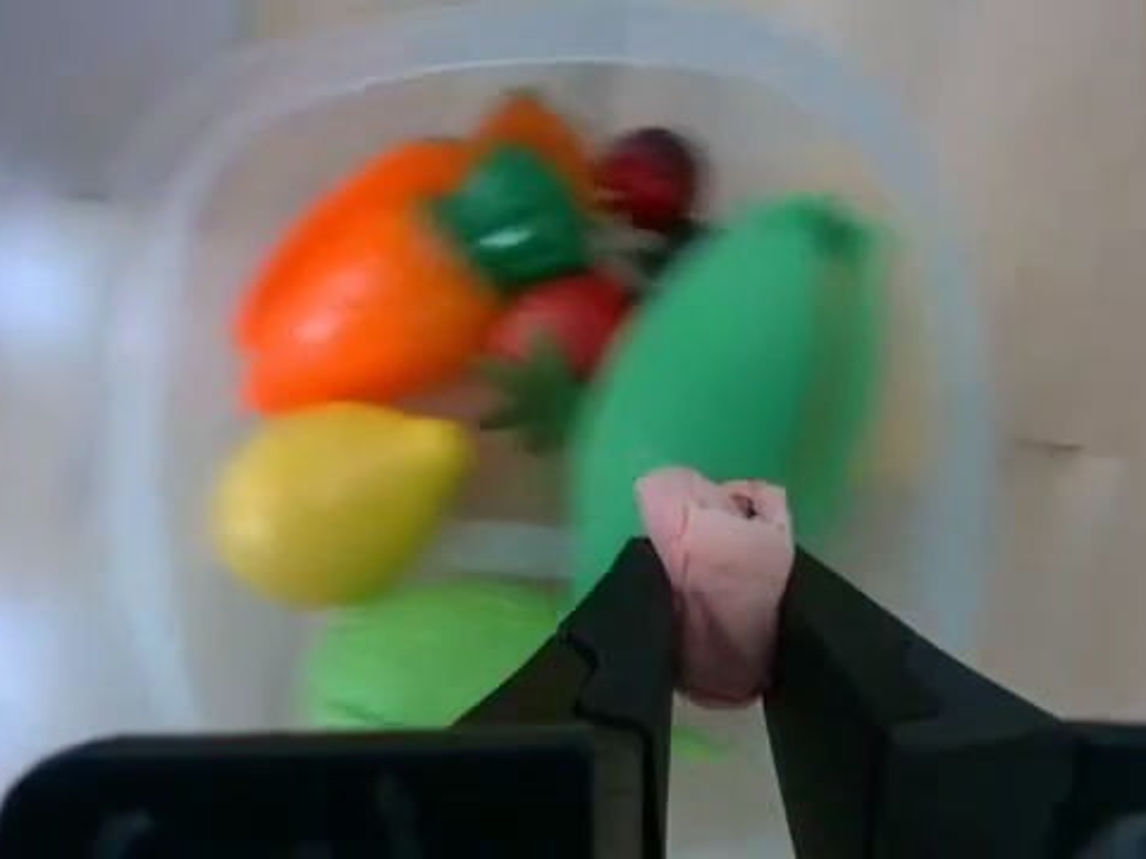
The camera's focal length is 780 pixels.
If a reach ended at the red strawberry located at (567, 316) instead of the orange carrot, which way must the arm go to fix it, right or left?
left
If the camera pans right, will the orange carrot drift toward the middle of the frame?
no
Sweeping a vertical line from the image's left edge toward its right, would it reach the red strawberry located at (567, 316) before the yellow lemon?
no
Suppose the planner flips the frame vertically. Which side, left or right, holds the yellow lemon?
left
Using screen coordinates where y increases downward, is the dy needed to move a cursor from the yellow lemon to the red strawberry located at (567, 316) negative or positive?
negative
